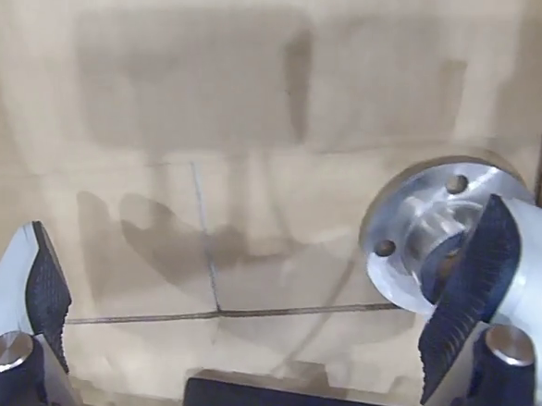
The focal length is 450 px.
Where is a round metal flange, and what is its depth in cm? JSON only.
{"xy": [435, 203], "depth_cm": 14.4}
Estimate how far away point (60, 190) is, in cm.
15.2
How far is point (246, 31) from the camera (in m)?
0.13
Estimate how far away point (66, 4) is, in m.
0.13
